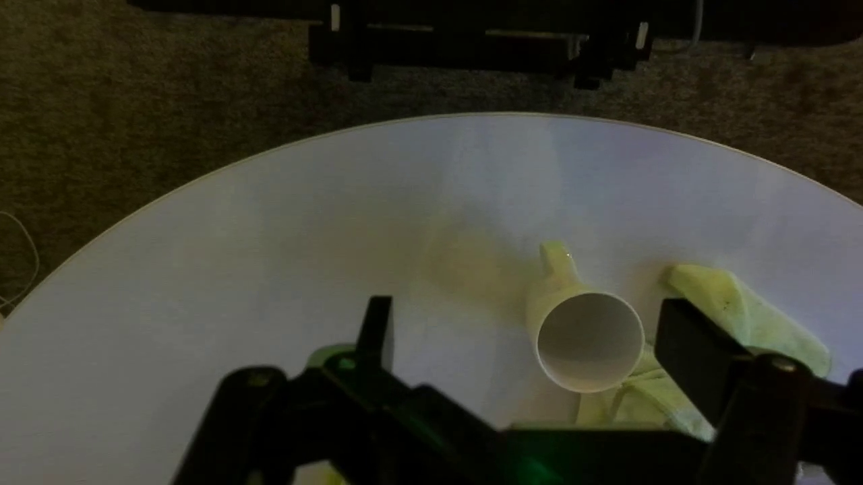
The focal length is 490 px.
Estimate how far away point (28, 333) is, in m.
0.494
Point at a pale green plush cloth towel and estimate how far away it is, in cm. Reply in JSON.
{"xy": [648, 403], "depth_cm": 48.5}
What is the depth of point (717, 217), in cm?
44.8
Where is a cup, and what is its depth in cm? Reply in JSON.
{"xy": [585, 331], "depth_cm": 45.0}
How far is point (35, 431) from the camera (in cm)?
51.5
